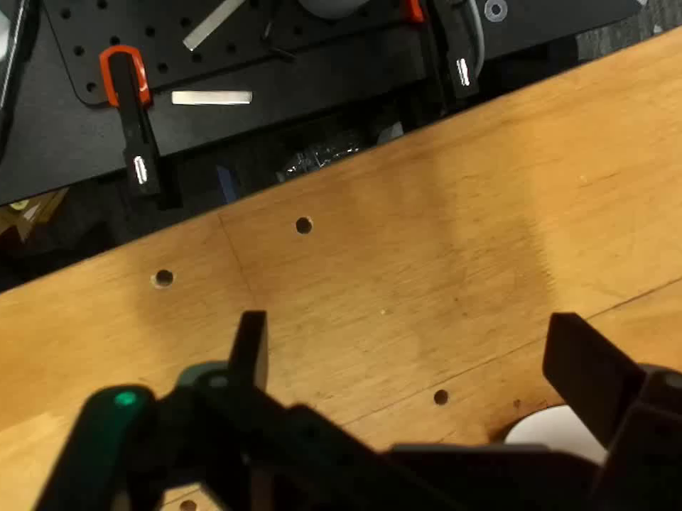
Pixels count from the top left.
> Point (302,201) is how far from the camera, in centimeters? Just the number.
28.5
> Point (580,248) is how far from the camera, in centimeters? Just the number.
32.0
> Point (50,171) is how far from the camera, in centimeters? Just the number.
34.7
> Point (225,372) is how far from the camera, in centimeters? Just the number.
11.7
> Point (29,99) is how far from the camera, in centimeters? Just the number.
33.9
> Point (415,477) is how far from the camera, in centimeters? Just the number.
8.0
